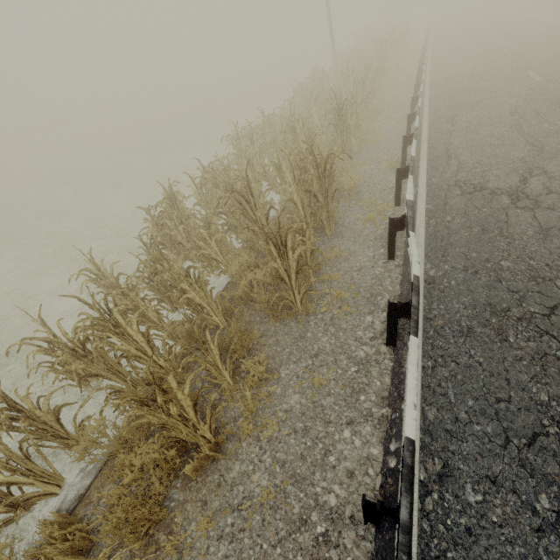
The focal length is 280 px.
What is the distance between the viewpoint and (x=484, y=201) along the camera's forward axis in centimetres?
563

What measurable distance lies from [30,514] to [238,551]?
3184mm

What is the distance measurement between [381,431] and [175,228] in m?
5.75

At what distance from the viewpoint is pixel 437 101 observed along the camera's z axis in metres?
11.3

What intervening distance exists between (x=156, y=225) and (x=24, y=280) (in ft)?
22.0

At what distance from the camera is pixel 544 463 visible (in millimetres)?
2537

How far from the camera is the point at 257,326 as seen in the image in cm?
482

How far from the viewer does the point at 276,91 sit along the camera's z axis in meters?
27.5

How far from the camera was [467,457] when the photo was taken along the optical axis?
272 centimetres

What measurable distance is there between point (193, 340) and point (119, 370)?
47.4 inches

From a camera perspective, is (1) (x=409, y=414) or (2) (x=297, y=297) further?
(2) (x=297, y=297)

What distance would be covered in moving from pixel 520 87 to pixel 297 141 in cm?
859

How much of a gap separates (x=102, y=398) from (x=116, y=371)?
1.25 meters

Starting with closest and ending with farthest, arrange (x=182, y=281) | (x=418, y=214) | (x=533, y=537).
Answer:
1. (x=533, y=537)
2. (x=182, y=281)
3. (x=418, y=214)

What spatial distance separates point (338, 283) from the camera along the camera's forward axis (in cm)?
516

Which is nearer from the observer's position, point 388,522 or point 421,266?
point 388,522

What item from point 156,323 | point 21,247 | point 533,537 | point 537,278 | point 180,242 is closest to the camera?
point 533,537

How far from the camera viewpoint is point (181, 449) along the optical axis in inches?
138

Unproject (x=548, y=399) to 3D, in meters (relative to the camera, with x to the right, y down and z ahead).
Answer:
(2.76, 1.23, 2.89)

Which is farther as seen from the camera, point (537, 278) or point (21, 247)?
point (21, 247)

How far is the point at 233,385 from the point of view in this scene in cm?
409

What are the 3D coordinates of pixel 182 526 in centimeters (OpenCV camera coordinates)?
(-104, 262, 298)
